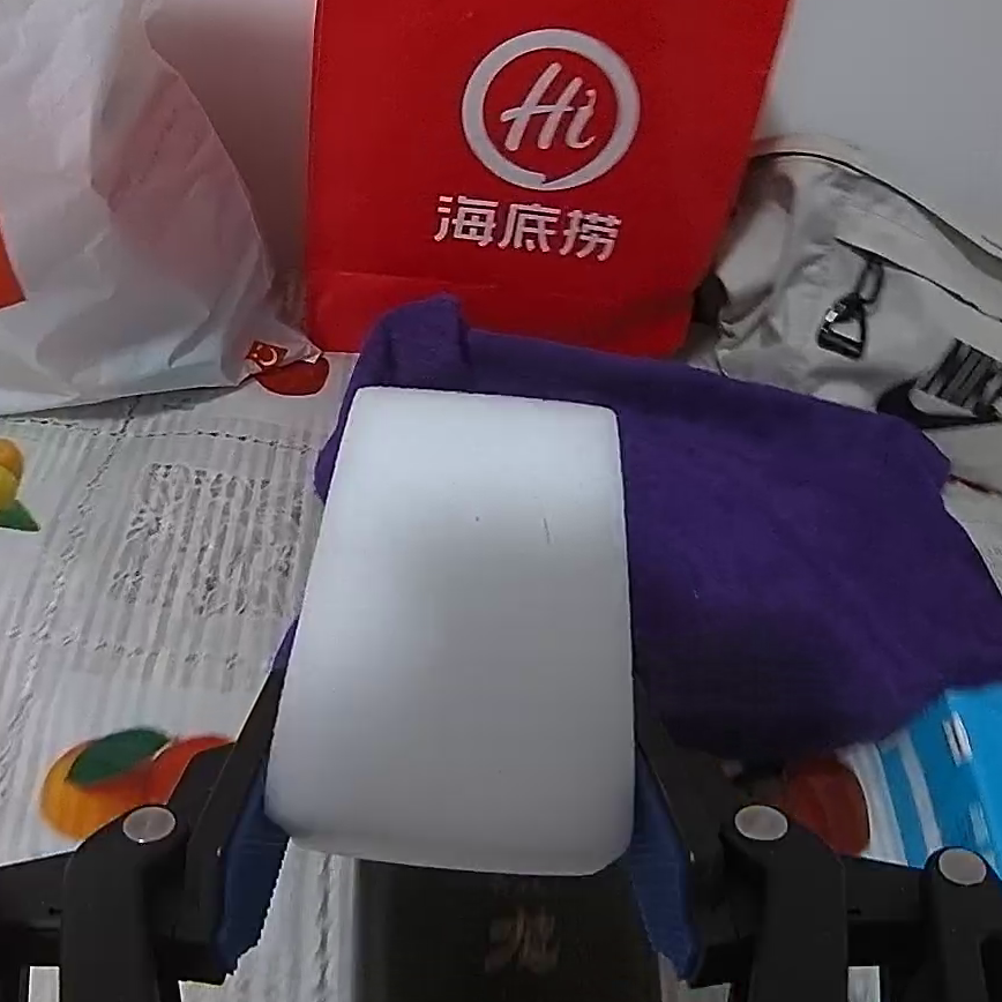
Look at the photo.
Measured from the camera, the purple towel is 0.325 m away.
The width of the white sponge block is 0.048 m.
